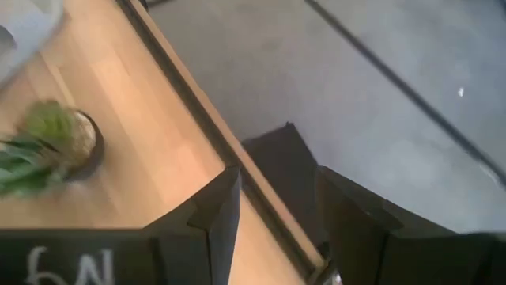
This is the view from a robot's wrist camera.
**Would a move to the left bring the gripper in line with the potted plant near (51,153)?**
Yep.

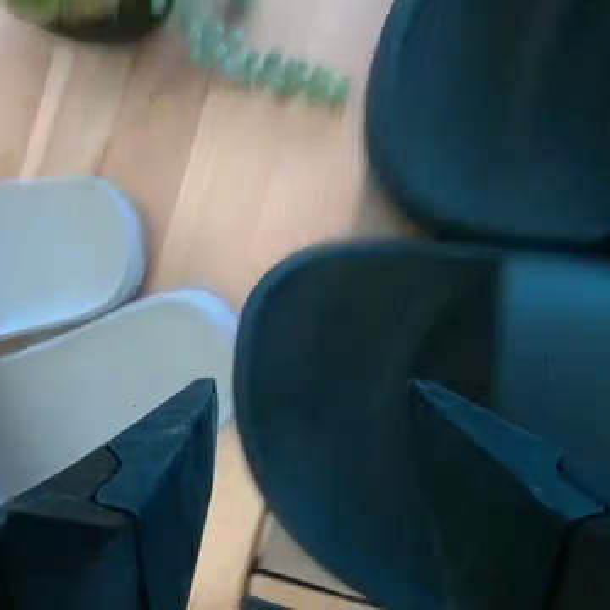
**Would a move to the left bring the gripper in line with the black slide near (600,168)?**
Nope.

